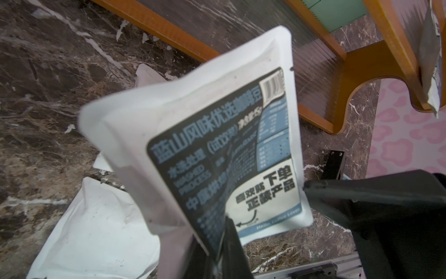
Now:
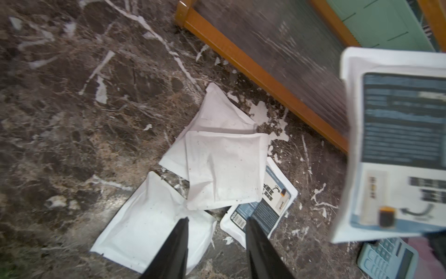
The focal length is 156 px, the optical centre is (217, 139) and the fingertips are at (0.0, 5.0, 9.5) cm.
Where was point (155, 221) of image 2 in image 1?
[102, 228]
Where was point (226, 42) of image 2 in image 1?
[147, 12]
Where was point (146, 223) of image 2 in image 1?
[91, 233]
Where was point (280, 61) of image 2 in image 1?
[221, 30]
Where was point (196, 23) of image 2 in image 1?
out of view
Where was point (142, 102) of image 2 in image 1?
[54, 100]
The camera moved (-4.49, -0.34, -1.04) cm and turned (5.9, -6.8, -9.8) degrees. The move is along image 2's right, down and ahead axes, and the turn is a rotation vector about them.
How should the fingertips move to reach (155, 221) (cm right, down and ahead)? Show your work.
In image 1: (102, 228)
Lens distortion: small
With the camera's turn undone = (102, 228) rotated by (-5.9, 6.8, 9.8) degrees = (109, 223)
Disparity in x = 109 − 155 = -46 px
Pixels from centre = 109 − 217 = -108 px
Depth = (focal length × move right − pixels from centre × move ahead) / disparity = (156 × (-4.49) − (-108) × (-1.04)) / (-46) = (-700.44 − 112.32) / (-46) = -812.76 / (-46) = 17.7 cm
Right of the camera ≈ -7.1 cm
Down from the camera ≈ 8.7 cm
From the fingertips = (right, down, depth) − fingertips = (-7.1, 8.7, 17.7) − (0.0, 5.0, 9.5) = (-7.1, 3.7, 8.2) cm
Between the fingers? no
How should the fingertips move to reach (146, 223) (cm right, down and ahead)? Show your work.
In image 1: (91, 233)
Lens distortion: small
With the camera's turn undone = (91, 233) rotated by (-5.9, 6.8, 9.8) degrees = (98, 225)
Disparity in x = 98 − 146 = -48 px
Pixels from centre = 98 − 217 = -119 px
Depth = (focal length × move right − pixels from centre × move ahead) / disparity = (156 × (-4.49) − (-119) × (-1.04)) / (-48) = (-700.44 − 123.76) / (-48) = -824.2 / (-48) = 17.2 cm
Right of the camera ≈ -7.9 cm
Down from the camera ≈ 8.6 cm
From the fingertips = (right, down, depth) − fingertips = (-7.9, 8.6, 17.2) − (0.0, 5.0, 9.5) = (-7.9, 3.6, 7.7) cm
Between the fingers? no
